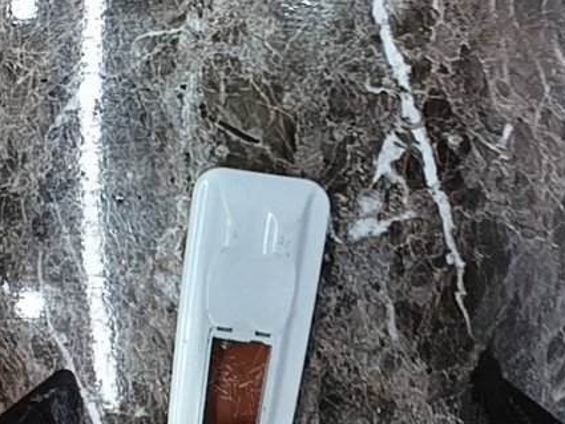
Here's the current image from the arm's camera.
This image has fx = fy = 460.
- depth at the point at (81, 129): 16.5 centimetres
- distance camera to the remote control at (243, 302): 15.9 centimetres
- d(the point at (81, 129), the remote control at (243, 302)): 9.2 centimetres
